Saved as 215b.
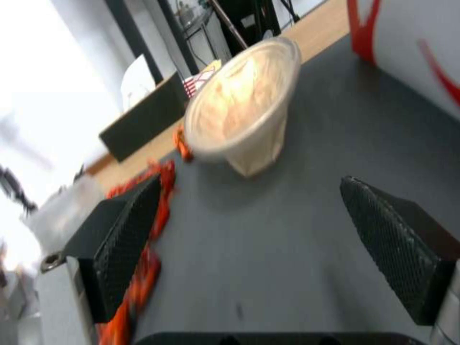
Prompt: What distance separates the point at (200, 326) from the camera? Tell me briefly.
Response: 190 millimeters or so.

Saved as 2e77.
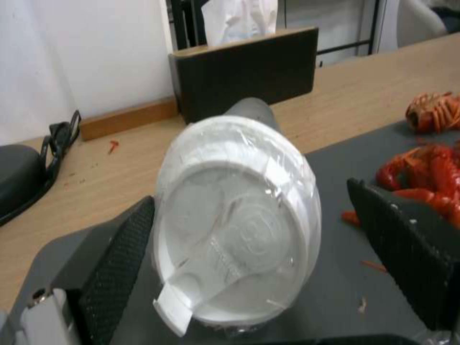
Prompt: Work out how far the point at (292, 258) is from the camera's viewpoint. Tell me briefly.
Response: About 105 millimeters from the camera.

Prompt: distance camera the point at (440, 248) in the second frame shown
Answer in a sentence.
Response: It's roughly 71 millimeters from the lens.

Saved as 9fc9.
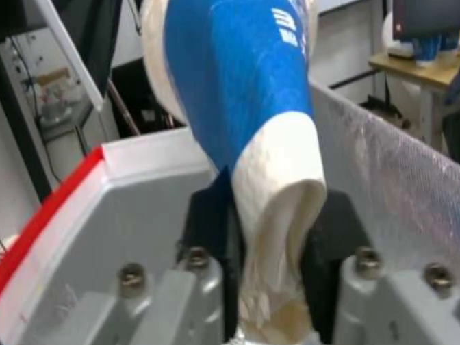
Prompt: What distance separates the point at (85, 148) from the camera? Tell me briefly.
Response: Approximately 1746 millimeters.

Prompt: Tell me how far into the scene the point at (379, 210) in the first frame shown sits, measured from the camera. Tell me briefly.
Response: Close to 96 millimeters.

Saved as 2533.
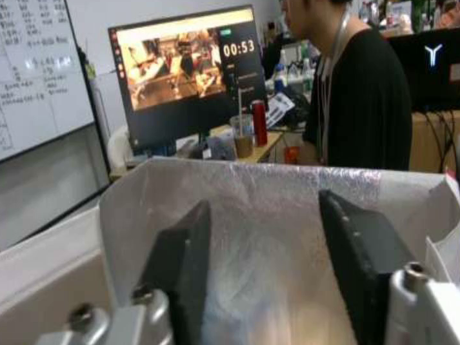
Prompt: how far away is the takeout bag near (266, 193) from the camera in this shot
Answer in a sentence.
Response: That's 324 millimeters.

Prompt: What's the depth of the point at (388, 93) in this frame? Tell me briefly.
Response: About 862 millimeters.

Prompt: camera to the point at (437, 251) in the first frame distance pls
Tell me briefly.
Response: Roughly 72 millimeters from the viewpoint.

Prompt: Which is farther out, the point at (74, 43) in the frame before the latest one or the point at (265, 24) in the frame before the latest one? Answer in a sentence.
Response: The more distant is the point at (74, 43) in the frame before the latest one.

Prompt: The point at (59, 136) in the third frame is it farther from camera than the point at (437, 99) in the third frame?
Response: Yes

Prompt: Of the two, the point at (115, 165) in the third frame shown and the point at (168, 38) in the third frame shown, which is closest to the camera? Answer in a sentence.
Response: The point at (168, 38) in the third frame shown is closer.

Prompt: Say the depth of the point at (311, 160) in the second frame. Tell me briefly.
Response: 256 millimeters.

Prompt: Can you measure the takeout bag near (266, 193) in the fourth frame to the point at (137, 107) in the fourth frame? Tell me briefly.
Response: roughly 1083 millimeters

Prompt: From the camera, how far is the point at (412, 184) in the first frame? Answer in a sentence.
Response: It's roughly 190 millimeters from the lens.

